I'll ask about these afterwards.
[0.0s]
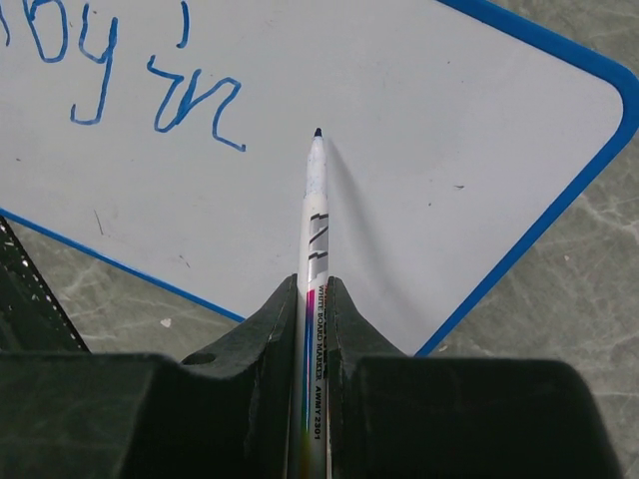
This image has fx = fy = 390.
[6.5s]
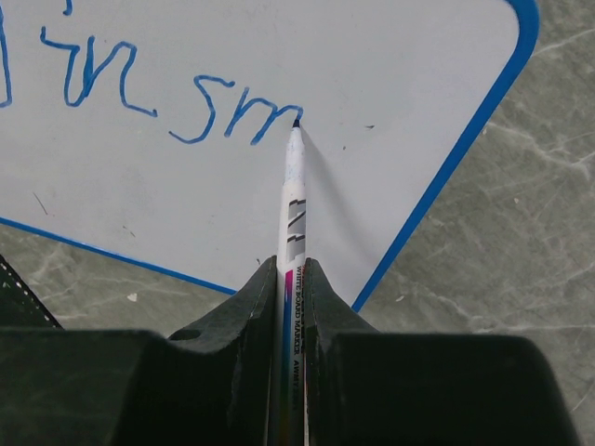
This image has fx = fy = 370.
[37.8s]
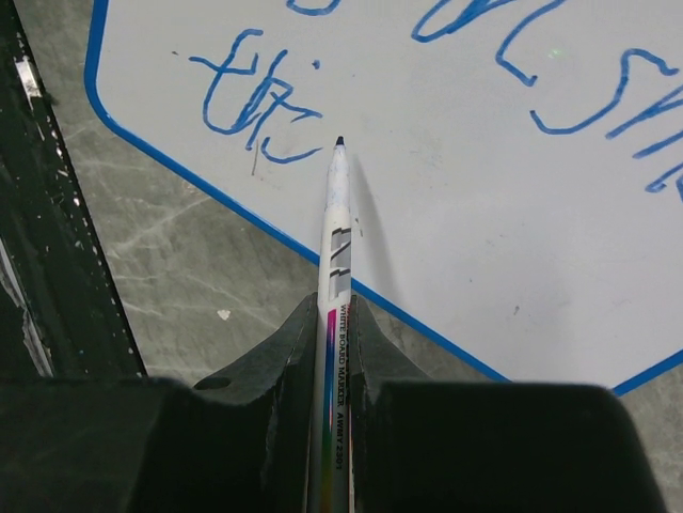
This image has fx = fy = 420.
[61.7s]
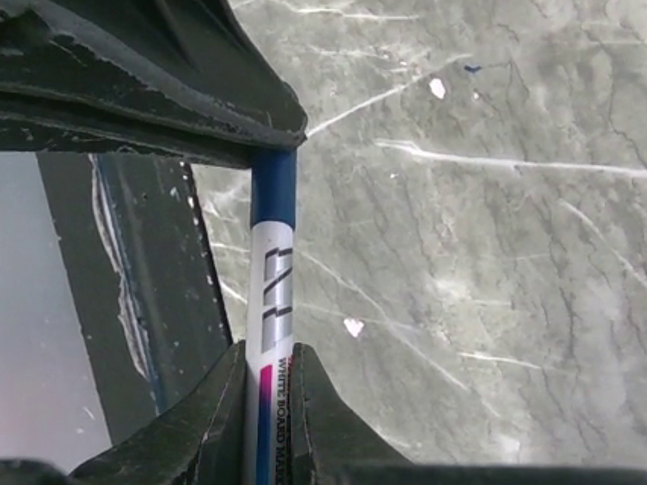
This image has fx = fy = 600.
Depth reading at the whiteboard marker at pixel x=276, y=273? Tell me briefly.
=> Approximately 0.132m.
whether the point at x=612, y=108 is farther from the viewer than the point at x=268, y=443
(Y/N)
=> Y
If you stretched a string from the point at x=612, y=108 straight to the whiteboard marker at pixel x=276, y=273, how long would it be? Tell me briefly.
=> 0.141m
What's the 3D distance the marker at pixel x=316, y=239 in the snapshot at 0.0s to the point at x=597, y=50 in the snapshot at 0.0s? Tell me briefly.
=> I'd say 0.431m.
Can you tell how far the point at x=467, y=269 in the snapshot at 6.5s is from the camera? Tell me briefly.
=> That's 0.367m.
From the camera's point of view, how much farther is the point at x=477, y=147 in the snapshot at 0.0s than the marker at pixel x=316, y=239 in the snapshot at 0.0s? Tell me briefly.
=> That's about 0.040m.
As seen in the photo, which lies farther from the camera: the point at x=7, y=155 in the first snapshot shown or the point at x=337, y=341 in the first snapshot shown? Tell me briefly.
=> Looks like the point at x=7, y=155 in the first snapshot shown.
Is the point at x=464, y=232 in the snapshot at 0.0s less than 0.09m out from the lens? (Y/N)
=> N
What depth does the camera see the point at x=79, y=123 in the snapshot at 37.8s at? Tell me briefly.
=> The camera is 0.312m from the point at x=79, y=123 in the snapshot at 37.8s.
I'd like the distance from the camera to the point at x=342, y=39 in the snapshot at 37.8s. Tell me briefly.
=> 0.161m from the camera.
